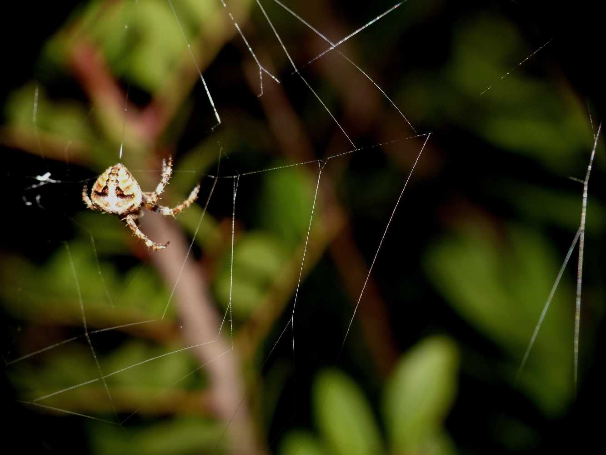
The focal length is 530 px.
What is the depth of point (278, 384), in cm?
8.8
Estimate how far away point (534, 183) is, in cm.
8.9
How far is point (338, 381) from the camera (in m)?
0.074
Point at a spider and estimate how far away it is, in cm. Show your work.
Location: (132, 198)
Edges: (82, 189), (188, 206)
Size in the image = √((188 − 82)² + (206 − 189)²) = 107 px
Actual size ≈ 2.0 cm
Depth = focal length × actual size ÷ size in the image = 530 × 2.0 ÷ 107 = 9.9 cm
